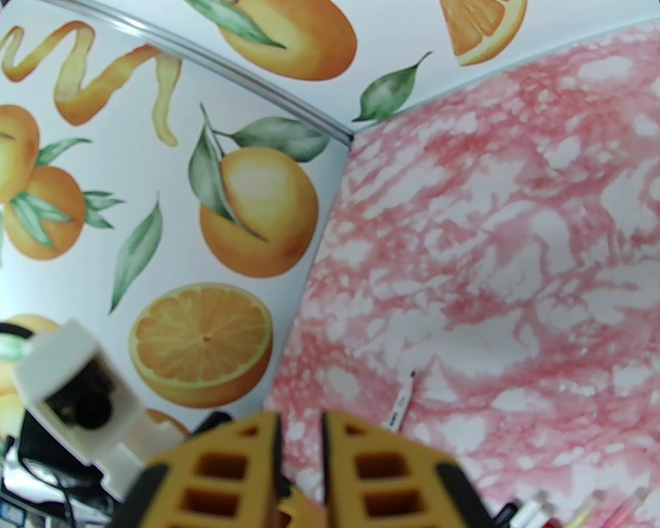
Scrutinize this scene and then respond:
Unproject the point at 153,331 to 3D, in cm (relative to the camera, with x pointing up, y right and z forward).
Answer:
(-13.7, -34.3, 67.5)

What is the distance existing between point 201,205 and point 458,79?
539 millimetres

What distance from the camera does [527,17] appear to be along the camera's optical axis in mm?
369

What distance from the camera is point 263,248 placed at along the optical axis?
2.585 feet

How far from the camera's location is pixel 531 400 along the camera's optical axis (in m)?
0.292

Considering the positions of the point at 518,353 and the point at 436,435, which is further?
the point at 436,435

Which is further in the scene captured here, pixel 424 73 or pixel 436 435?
pixel 424 73

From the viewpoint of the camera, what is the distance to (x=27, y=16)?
45.8 centimetres

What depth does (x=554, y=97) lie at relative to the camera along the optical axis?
369 millimetres

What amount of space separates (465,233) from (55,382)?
1.456ft

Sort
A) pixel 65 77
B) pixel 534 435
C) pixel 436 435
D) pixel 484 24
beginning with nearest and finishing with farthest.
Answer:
pixel 534 435 < pixel 436 435 < pixel 484 24 < pixel 65 77

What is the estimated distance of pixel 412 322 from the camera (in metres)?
0.470

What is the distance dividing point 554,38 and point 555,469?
1.710 ft

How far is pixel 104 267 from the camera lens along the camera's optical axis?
0.621 metres

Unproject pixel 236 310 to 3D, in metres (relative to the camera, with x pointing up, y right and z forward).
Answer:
(-0.096, -0.191, 0.763)

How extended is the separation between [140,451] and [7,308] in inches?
25.48

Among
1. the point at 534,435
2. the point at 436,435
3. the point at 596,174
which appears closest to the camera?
the point at 534,435

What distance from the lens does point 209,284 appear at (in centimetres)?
73.2

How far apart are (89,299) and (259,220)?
391mm

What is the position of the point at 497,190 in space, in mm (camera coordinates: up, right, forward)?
(86, 205, 420)

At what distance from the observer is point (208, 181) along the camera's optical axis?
0.722 m

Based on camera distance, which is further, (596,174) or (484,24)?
(484,24)

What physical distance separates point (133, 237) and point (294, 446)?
0.481 m
